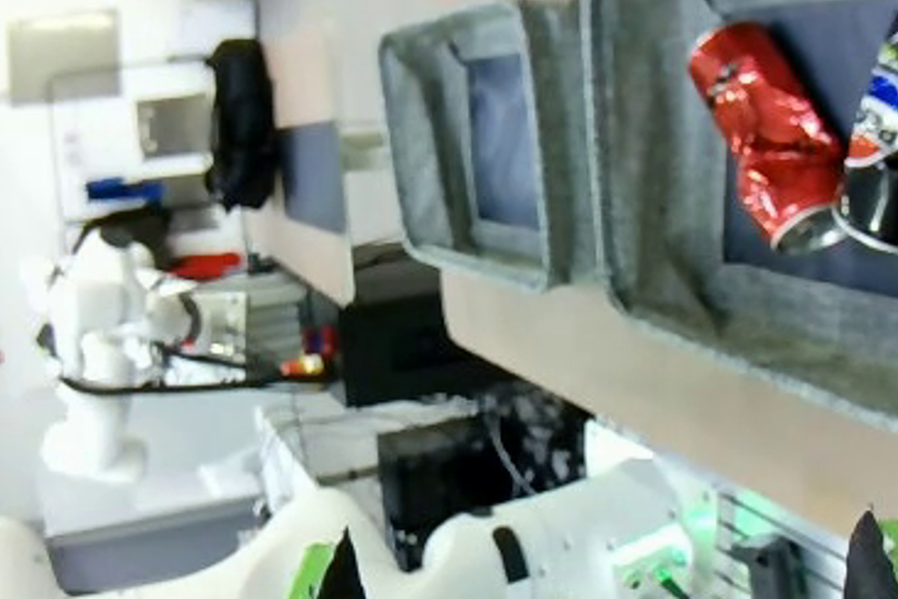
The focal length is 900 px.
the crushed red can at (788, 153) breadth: 52 mm.
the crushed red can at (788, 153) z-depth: 454 mm.
